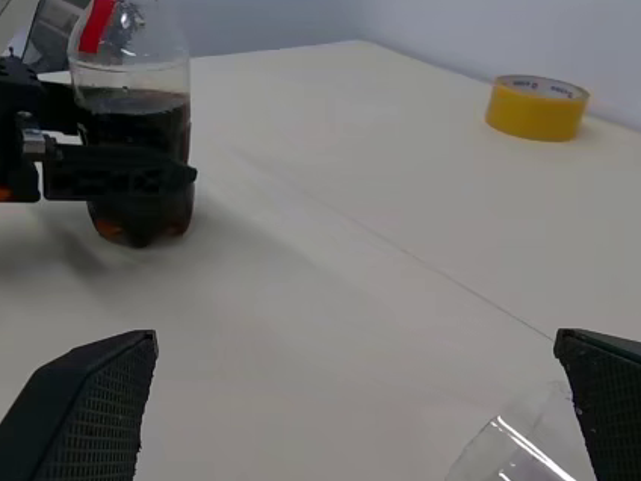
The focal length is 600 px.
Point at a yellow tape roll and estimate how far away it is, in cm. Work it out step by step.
Position in the image: (537, 109)
Edge pixels: (492, 98), (580, 118)
Size in pixels = √((580 - 492)² + (118 - 98)²) = 90 px
Physical size ≈ 8.2 cm
Depth = focal length · physical size / size in pixels = 600 · 8.2 / 90 = 54.7 cm
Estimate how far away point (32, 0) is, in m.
0.259
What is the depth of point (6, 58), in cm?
27.1
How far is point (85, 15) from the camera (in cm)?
26.4
